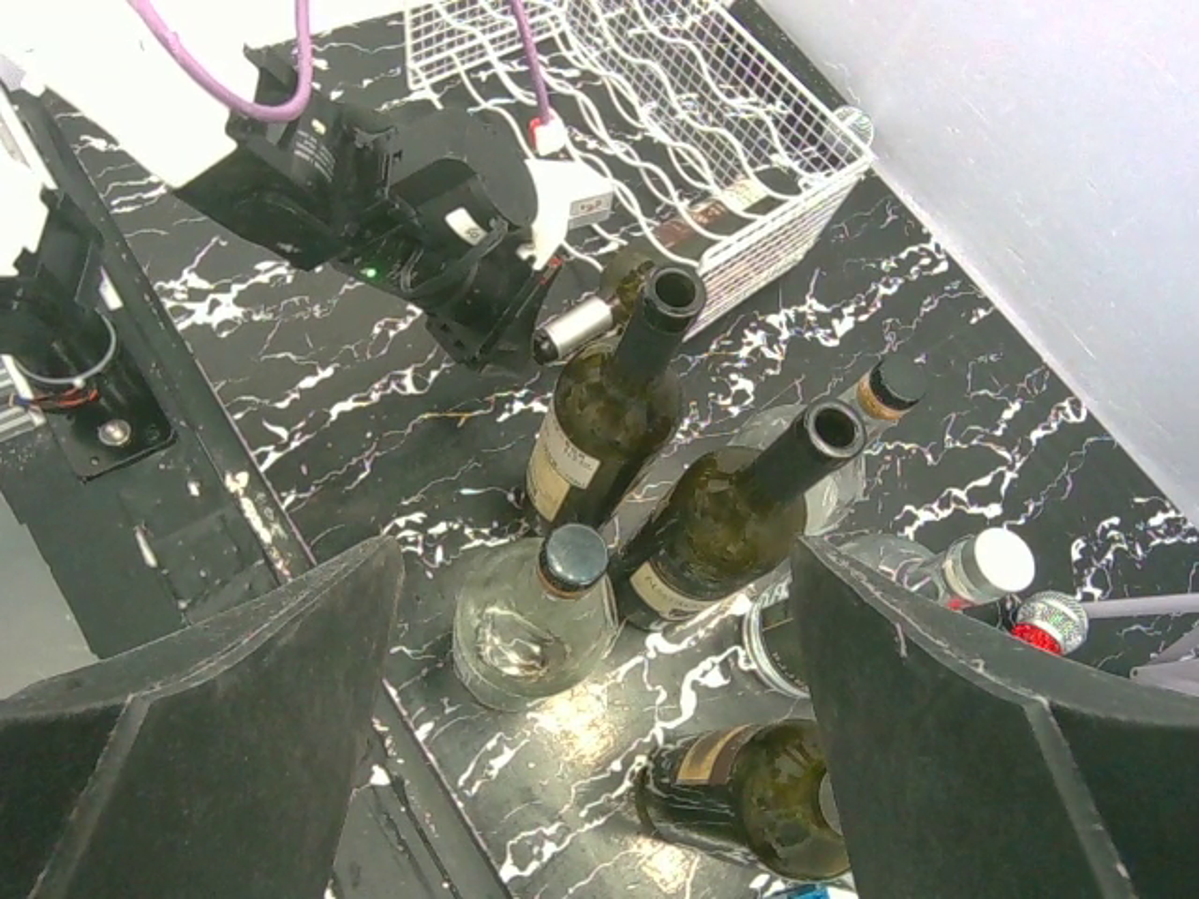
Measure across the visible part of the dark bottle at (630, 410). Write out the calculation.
Actual span: about 7.0 cm
Edge pixels: (568, 362), (667, 439)
Span in the image = sqrt((667 - 568)^2 + (439 - 362)^2) = 125 px
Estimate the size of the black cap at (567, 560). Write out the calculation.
Actual span: about 2.9 cm
Edge pixels: (542, 573), (604, 542)
Span in the image = sqrt((604 - 542)^2 + (573 - 542)^2) = 69 px
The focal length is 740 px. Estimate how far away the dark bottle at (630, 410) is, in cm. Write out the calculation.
Depth = focal length * actual span / span in the image = 740 * 7.0 / 125 = 41.4 cm
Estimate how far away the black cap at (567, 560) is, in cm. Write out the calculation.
Depth = focal length * actual span / span in the image = 740 * 2.9 / 69 = 31.1 cm
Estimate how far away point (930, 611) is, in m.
0.10
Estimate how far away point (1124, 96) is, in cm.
61.0
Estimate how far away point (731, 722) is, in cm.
54.5
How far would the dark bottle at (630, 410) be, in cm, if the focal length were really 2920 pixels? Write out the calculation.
Depth = focal length * actual span / span in the image = 2920 * 7.0 / 125 = 163.5 cm
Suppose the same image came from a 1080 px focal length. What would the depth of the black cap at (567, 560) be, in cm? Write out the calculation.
Depth = focal length * actual span / span in the image = 1080 * 2.9 / 69 = 45.4 cm
